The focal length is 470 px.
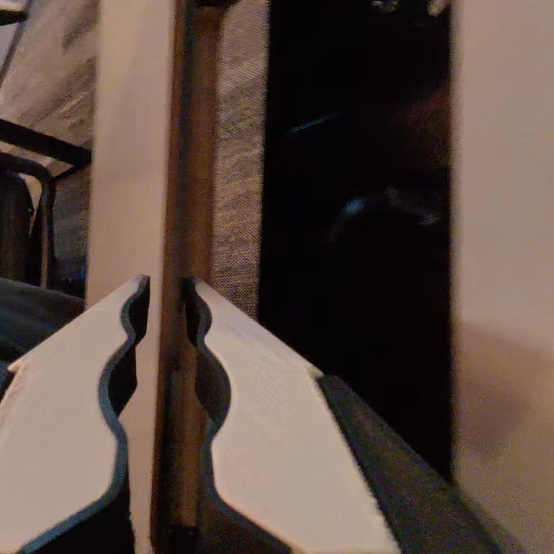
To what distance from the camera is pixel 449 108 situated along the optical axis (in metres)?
0.241

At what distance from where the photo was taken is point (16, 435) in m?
0.069

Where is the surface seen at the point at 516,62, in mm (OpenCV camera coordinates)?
(52, -49, 134)

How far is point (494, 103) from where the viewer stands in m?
0.135

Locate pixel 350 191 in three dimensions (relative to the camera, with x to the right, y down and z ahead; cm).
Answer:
(3.1, -4.0, 25.6)

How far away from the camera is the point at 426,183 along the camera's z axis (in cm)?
23.5

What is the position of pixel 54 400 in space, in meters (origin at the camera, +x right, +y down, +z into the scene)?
(-0.042, 0.023, 0.078)

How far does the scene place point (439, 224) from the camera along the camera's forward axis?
0.213 meters

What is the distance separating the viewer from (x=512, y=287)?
4.93 inches

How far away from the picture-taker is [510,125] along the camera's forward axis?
0.434 feet

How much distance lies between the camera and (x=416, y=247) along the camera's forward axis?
216 millimetres

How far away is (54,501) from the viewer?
6.0cm
